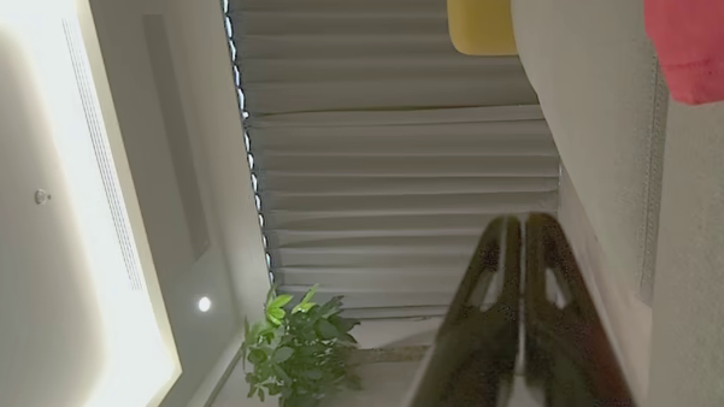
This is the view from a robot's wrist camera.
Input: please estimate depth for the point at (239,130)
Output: 408 cm.
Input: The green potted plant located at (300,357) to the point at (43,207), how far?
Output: 146 cm.
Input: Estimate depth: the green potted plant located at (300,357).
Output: 361 cm.
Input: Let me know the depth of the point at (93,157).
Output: 343 cm.
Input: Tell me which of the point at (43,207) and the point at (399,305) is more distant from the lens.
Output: The point at (399,305).
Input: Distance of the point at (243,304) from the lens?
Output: 460 cm.
